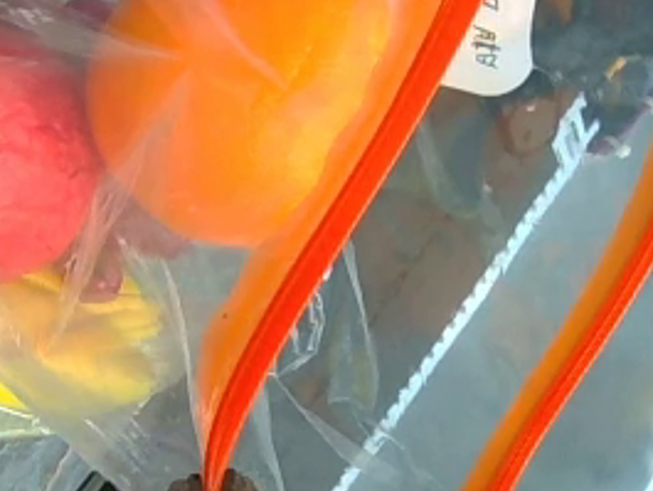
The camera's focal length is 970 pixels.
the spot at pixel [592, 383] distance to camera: 69 cm
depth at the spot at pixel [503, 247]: 56 cm
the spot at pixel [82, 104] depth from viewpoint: 22 cm
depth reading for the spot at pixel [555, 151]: 57 cm
